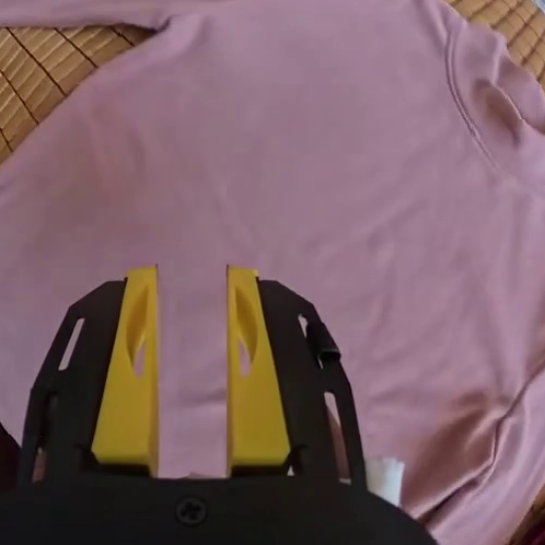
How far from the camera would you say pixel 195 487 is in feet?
0.15

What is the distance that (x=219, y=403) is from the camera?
229mm

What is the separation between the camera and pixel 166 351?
8.91 inches

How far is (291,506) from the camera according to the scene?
0.05 meters

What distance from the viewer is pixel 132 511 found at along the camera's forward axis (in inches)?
1.56

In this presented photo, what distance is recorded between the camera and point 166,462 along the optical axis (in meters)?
0.23

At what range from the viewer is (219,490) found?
0.05m

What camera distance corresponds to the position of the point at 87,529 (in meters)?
0.03

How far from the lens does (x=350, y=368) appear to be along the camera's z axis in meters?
0.23
